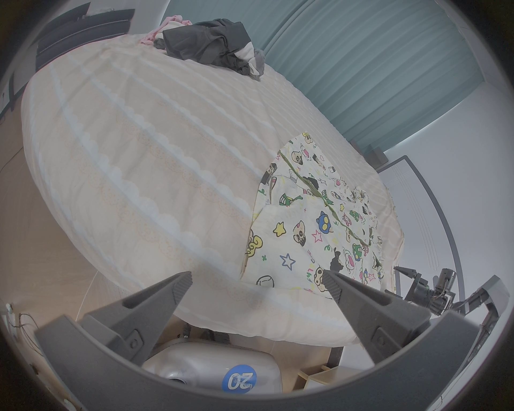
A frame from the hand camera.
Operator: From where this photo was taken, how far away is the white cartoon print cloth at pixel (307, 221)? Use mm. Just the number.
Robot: 244
